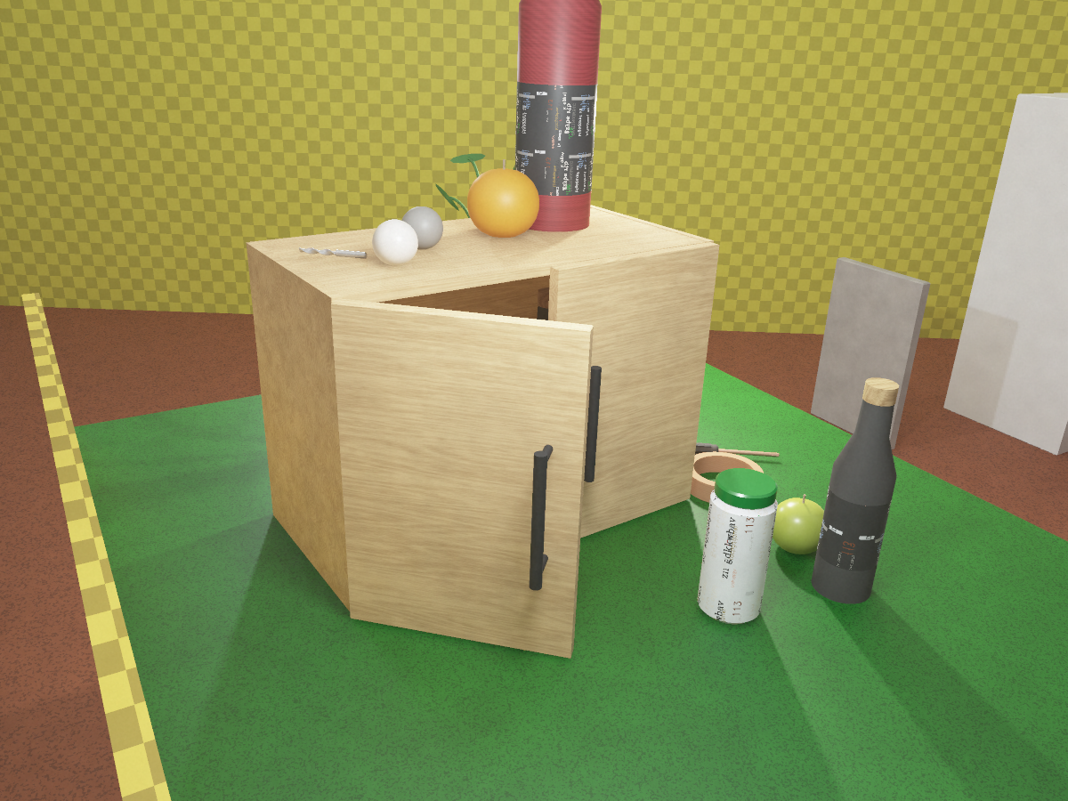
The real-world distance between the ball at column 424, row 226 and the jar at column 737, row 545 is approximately 429 mm.
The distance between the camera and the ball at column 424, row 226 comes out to 868 mm.
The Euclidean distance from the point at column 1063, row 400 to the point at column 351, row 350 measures 2804 mm.
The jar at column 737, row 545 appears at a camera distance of 823 mm.
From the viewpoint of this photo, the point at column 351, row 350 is 736 mm away.
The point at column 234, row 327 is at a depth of 3796 mm.
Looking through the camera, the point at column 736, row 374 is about 3475 mm away.
